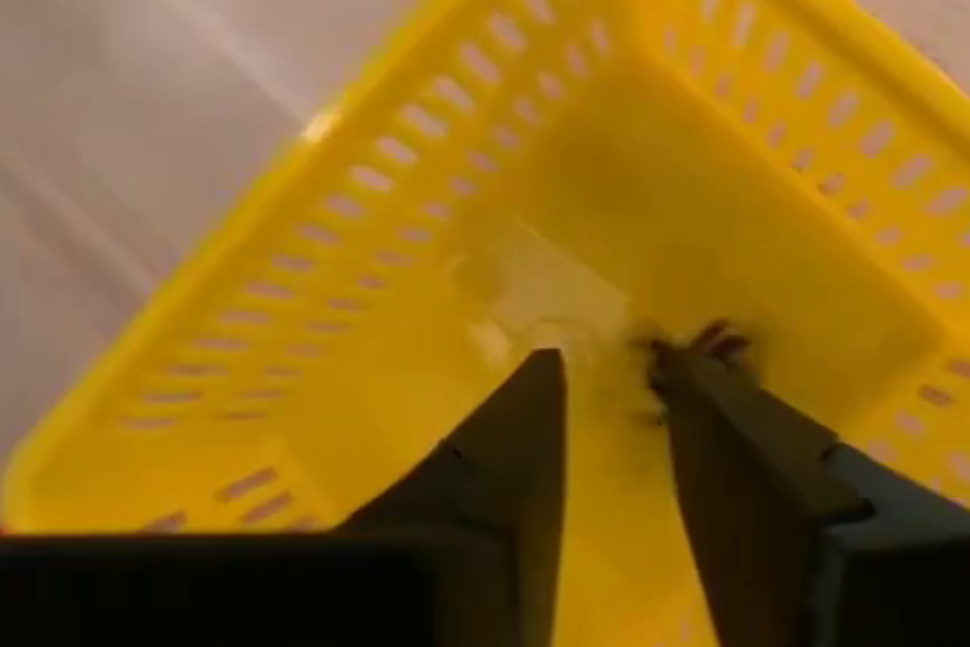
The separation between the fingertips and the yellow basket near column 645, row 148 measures 2.5 inches.
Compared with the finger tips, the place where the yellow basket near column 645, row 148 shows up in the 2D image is higher.
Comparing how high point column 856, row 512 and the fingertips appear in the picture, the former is lower.
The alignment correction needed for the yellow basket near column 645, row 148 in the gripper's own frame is 0.3 inches to the right and 0.9 inches up.
